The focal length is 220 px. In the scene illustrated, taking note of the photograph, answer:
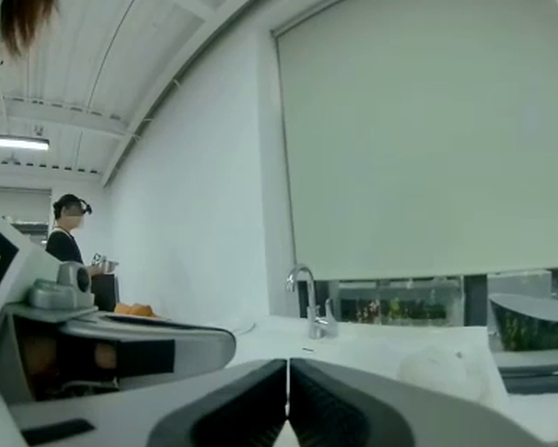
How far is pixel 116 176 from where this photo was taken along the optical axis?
278.9cm

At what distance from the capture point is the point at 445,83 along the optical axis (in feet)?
2.127

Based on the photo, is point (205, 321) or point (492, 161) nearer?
point (492, 161)

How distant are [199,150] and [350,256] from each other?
3.557ft

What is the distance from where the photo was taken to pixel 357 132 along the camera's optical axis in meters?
0.869

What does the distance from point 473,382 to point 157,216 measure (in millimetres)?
1946

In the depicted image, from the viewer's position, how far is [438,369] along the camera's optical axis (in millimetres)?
282

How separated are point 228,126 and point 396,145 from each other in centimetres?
84.9

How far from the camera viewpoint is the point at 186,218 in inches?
52.51

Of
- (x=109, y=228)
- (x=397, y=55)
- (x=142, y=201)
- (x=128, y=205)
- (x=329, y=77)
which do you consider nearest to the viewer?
(x=397, y=55)

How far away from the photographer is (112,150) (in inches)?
99.07

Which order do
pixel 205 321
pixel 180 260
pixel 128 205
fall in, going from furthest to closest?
pixel 128 205 → pixel 180 260 → pixel 205 321

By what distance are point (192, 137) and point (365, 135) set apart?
111.1 cm

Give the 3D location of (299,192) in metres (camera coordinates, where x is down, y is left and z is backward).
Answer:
(-0.147, -0.094, -1.025)

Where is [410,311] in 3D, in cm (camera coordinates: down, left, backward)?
(44.3, -67.9, -95.7)

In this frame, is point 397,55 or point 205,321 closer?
point 397,55

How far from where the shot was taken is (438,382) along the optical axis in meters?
0.259

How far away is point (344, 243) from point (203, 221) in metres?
0.775

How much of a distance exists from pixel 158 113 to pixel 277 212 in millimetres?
1792

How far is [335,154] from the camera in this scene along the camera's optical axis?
0.925m

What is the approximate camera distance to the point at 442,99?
2.155 ft

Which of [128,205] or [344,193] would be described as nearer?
[344,193]

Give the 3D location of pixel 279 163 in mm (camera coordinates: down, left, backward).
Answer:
(-295, 2, -1064)
